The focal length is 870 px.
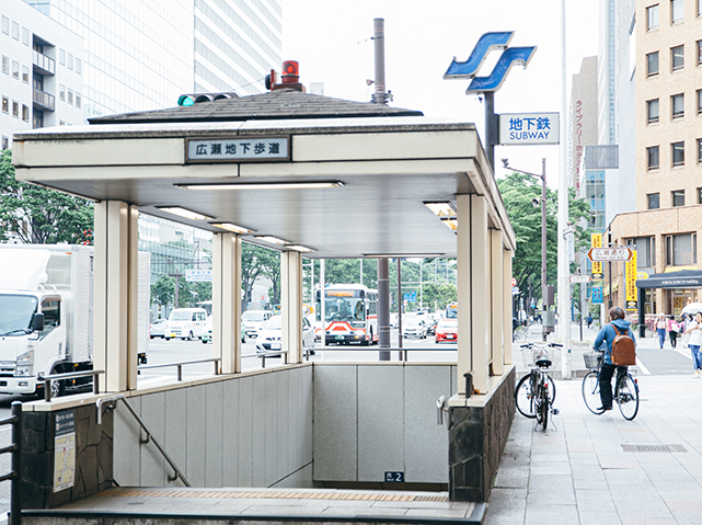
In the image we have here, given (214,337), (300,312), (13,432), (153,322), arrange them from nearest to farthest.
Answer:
(13,432)
(214,337)
(300,312)
(153,322)

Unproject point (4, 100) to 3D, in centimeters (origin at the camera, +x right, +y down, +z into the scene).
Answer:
(-2438, -1142, 6138)

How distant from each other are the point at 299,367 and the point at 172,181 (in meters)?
7.43

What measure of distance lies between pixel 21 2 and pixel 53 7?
6868mm

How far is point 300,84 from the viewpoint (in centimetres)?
997

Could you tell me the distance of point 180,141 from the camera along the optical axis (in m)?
7.22

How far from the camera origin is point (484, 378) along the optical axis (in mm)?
8300

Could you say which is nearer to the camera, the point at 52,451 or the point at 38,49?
the point at 52,451

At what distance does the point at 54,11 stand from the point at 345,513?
71811mm

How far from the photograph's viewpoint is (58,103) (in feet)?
229

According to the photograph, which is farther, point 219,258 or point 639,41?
point 639,41

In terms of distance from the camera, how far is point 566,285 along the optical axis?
2336 centimetres

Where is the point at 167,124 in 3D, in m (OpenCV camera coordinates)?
(-1.64, -1.23, 7.75)

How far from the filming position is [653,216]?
57244mm

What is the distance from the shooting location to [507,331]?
1580 centimetres

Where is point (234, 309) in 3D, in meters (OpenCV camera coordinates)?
(-1.63, 0.66, 12.21)

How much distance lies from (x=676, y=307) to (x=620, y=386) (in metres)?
43.4

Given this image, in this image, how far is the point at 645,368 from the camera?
90.5 feet

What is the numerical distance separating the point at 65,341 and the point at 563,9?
16.7 meters

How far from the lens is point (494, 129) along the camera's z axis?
1288 cm

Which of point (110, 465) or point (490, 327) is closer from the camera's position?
point (110, 465)

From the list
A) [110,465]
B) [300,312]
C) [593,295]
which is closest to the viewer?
[110,465]

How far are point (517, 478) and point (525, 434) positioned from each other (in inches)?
158
